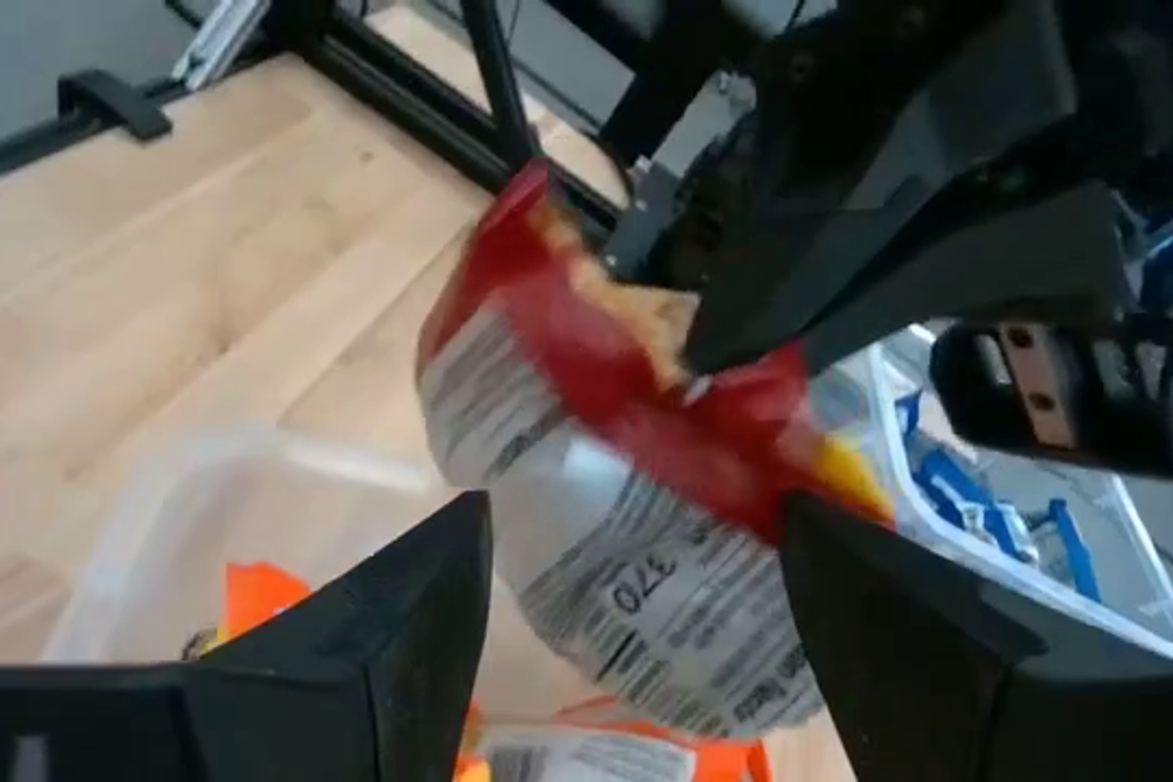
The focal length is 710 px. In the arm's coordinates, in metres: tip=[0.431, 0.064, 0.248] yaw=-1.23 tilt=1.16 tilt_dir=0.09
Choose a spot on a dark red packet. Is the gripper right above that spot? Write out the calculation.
Dark red packet: pixel (615, 470)
Spot straight below the gripper: (589, 560)
Offset right in the image ≈ -0.002 m
Offset up in the image ≈ 0.010 m
Image right, in the arm's axes = (cos(yaw), sin(yaw)) = (cos(-1.23), sin(-1.23)) = (0.334, -0.942)
Image up, in the arm's axes = (-sin(yaw), cos(yaw)) = (0.942, 0.334)
Move = offset right · image right + offset up · image up = -0.002 · (0.334, -0.942) + 0.010 · (0.942, 0.334) = (0.009, 0.005) m
Target = tip + move = (0.431, 0.064) + (0.009, 0.005) = (0.440, 0.069) m
Distance to move = √(0.009² + 0.005²) = 0.010 m
Lined up (within 0.02 m)? 0.010 < 0.02, so yes
